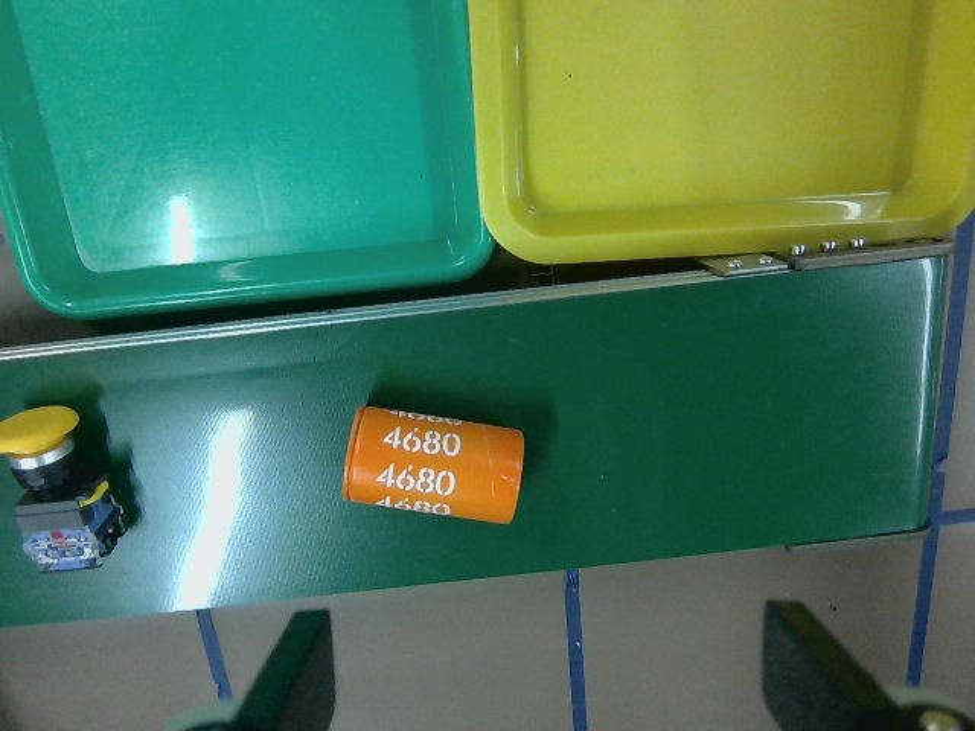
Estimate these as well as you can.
### Which one is closer to the fingertips here, the yellow button at (35, 430) or the orange cylinder?
Out of the yellow button at (35, 430) and the orange cylinder, the TCP is closer to the orange cylinder.

